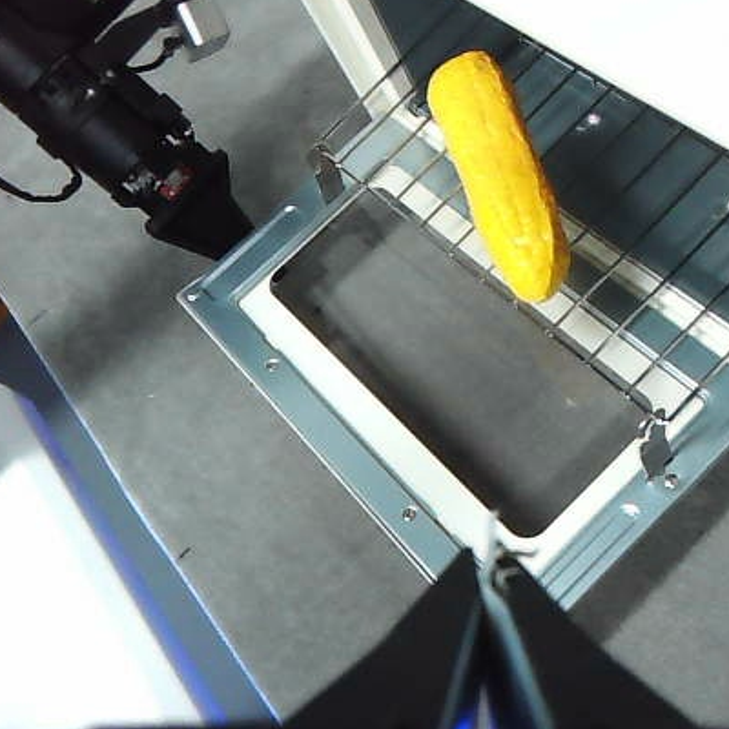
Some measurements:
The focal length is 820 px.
Q: Before I do anything, I need to know how wide the corn is. Report lengths in cm. Leave out the unit.
A: 3.5
